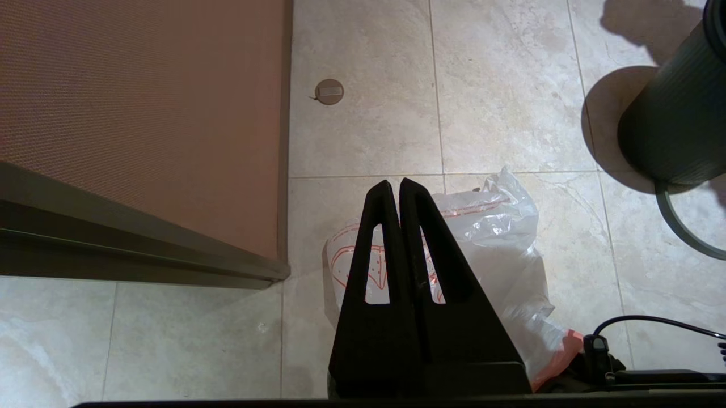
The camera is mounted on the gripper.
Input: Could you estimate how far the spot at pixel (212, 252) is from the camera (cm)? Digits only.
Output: 32.4
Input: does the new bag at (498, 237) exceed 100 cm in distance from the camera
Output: No.
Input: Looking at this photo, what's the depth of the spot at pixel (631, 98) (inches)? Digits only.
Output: 29.2
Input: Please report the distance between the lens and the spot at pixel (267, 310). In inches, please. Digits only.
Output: 25.0
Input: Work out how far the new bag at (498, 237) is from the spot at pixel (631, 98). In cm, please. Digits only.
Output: 46.3
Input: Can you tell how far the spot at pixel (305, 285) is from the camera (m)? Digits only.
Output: 0.646
